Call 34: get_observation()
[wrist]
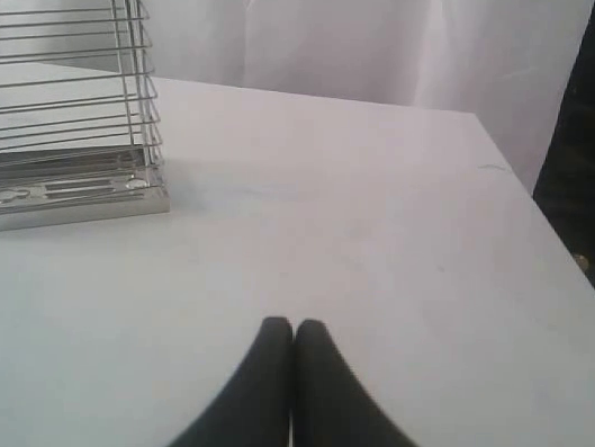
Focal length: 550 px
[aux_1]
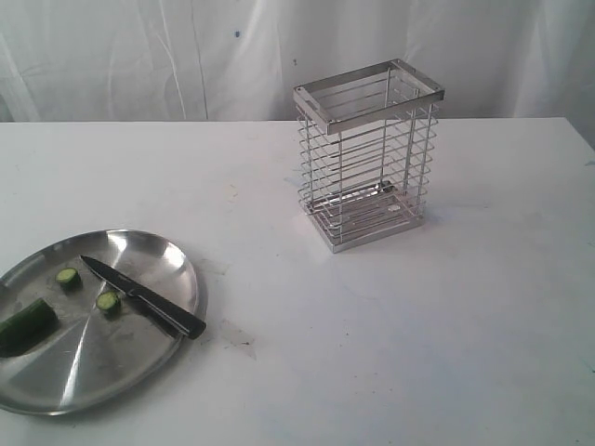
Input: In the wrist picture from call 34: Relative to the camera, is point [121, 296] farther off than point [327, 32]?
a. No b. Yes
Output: a
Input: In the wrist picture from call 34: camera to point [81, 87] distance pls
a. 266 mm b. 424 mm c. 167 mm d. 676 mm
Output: d
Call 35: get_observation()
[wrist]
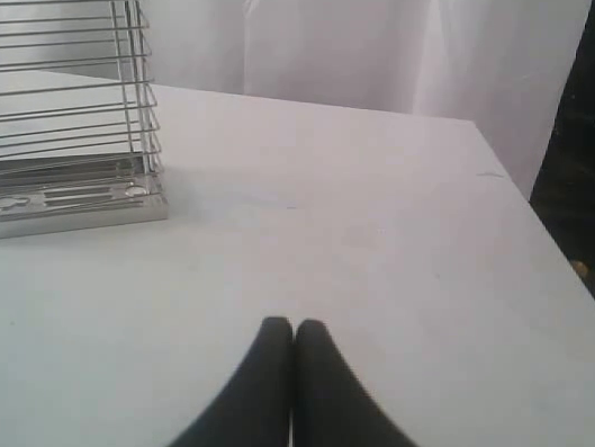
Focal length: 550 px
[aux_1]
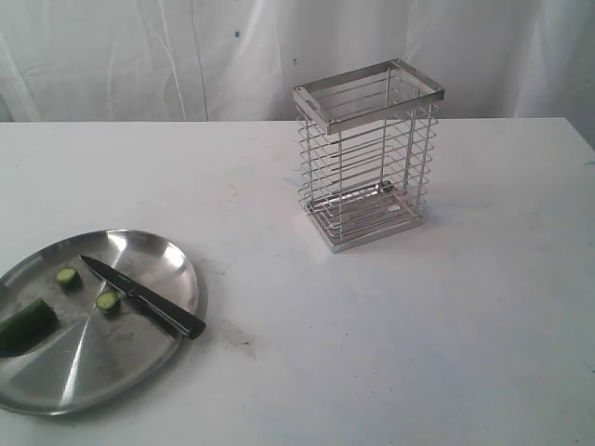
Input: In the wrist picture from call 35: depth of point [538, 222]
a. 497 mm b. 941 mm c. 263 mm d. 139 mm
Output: a
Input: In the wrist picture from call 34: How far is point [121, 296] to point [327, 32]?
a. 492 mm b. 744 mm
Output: a
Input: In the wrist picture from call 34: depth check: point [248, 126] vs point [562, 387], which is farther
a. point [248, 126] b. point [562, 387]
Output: a
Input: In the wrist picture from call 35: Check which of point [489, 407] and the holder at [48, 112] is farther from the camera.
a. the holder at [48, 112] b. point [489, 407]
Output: a
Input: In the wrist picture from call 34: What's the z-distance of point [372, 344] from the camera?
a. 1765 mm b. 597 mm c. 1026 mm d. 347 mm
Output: d
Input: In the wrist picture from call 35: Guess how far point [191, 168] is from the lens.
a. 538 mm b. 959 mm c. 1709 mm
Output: a
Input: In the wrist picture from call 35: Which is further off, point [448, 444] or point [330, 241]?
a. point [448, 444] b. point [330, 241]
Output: b
